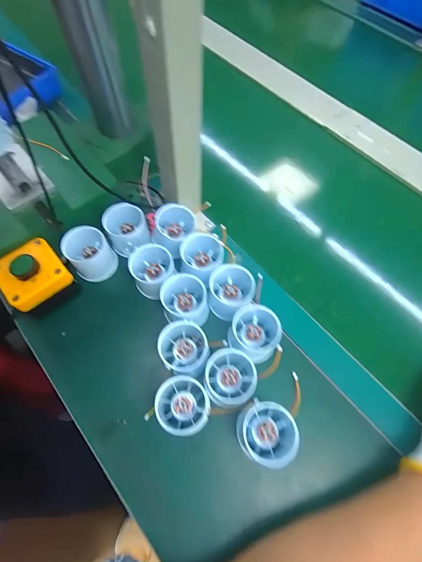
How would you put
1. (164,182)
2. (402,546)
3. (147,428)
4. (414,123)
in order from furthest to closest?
1. (414,123)
2. (164,182)
3. (147,428)
4. (402,546)

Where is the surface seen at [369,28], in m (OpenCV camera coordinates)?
(0.390, -0.623, 0.736)

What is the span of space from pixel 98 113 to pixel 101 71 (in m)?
0.06

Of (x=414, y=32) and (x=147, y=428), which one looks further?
(x=414, y=32)

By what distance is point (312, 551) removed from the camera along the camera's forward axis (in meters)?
0.25

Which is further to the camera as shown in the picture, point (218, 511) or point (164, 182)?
point (164, 182)

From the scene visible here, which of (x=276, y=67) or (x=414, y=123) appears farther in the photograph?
(x=414, y=123)

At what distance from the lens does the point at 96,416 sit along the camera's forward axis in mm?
343

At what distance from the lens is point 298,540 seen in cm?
25.7

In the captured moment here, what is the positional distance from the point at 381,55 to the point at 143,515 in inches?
42.00

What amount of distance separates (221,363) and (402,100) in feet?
3.02

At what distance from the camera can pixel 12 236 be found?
355 mm

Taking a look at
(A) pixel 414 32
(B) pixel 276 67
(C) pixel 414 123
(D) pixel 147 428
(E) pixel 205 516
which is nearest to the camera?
(E) pixel 205 516

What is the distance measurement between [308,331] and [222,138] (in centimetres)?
64.0

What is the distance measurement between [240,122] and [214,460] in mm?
713

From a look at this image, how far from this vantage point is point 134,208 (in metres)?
0.39

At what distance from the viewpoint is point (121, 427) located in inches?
13.56

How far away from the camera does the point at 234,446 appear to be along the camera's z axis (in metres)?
0.34

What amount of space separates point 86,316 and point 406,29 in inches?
36.53

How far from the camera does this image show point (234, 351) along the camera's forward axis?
0.31m

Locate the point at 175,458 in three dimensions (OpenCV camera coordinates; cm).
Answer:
(-4.0, 19.9, 33.5)

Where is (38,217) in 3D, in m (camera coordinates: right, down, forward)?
(-0.211, -0.077, 0.365)

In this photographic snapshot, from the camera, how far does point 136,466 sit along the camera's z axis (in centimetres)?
32.9
